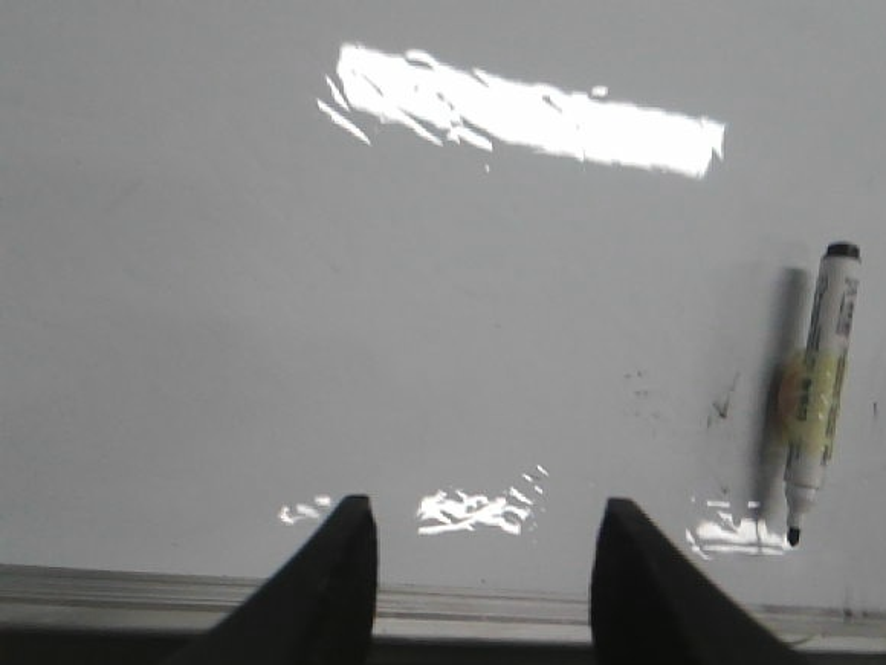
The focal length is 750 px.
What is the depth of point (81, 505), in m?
0.250
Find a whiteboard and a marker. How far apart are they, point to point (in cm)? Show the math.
Whiteboard: at (303, 278), depth ≈ 27.5 cm
Marker: at (813, 421), depth ≈ 31.0 cm
Offset in the image plane ≈ 20.8 cm
Depth offset = 31.0 − 27.5 = 3.5 cm
Straight-line distance = √(offset in the image plane² + depth offset²) = √(20.8² + 3.5²) = 21.1 cm
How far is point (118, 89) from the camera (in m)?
0.260
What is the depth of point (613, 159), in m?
0.317
